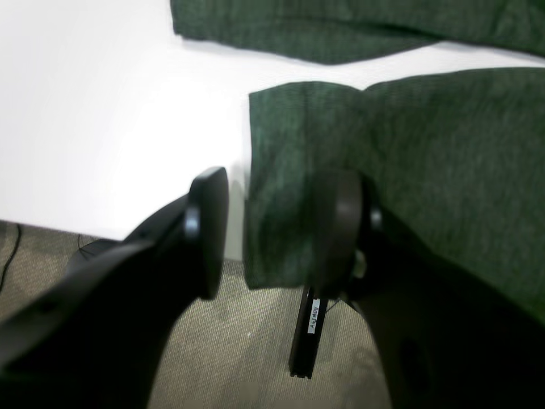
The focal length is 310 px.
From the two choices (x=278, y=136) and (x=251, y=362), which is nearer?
(x=278, y=136)

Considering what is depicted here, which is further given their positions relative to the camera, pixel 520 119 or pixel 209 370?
pixel 209 370

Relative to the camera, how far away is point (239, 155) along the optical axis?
0.128 meters

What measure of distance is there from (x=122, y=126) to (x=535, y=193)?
0.569 ft

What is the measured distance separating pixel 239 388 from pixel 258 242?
93.5 centimetres

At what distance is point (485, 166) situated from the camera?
4.89 inches

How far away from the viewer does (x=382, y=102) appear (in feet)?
0.406

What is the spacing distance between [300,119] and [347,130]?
0.020 meters

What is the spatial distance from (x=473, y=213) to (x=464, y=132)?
0.033 meters

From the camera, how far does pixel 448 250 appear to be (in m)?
0.124

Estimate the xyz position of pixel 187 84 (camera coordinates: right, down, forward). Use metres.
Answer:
(-0.034, -0.048, 0.126)

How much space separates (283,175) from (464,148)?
0.248 feet

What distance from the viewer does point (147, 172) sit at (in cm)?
12.9

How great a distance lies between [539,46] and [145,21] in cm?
16.3

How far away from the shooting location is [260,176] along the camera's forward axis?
0.119 m

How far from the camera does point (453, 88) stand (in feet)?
0.412

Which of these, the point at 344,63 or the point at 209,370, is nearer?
the point at 344,63

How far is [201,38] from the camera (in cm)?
12.4

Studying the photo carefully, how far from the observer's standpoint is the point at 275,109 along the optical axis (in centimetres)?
12.2

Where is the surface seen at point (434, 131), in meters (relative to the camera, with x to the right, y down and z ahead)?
(0.066, -0.030, 0.124)

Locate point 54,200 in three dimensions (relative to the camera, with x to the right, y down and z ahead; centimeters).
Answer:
(-8.9, -0.2, 12.8)
